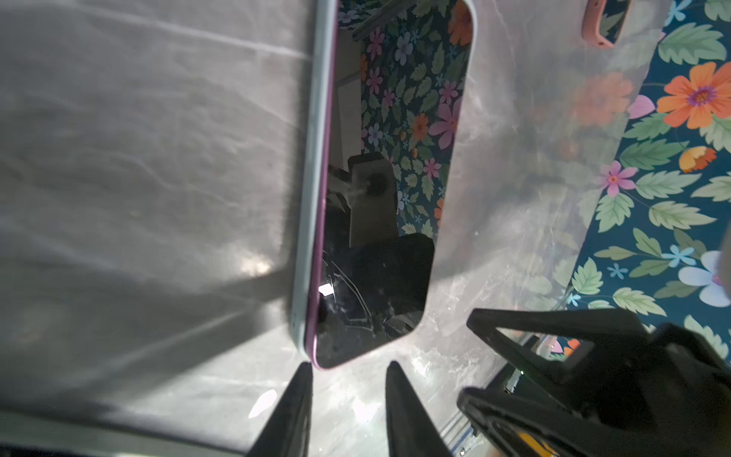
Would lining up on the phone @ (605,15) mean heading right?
yep
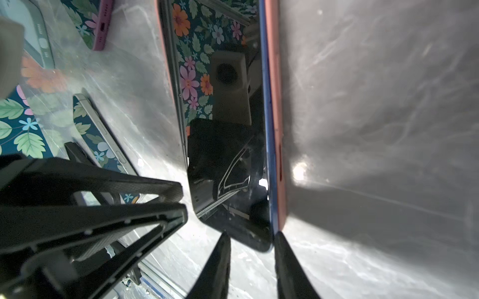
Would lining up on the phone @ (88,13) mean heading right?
nope
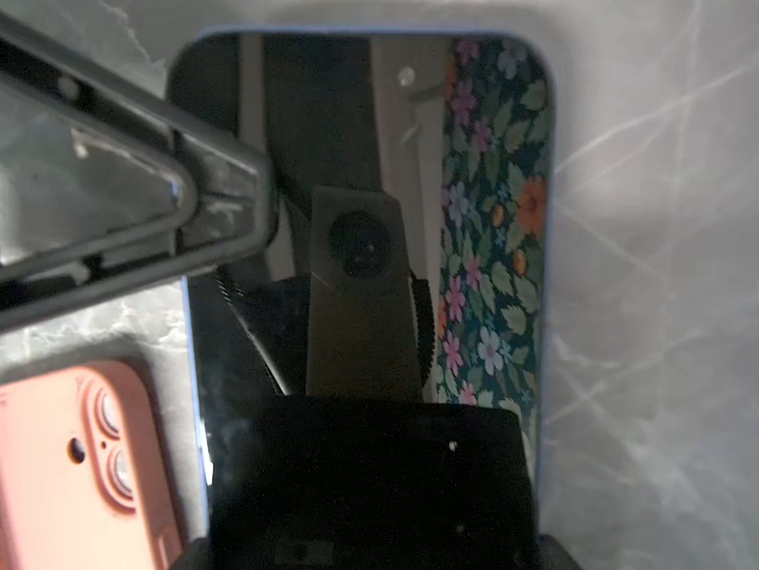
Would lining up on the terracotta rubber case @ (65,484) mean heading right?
nope
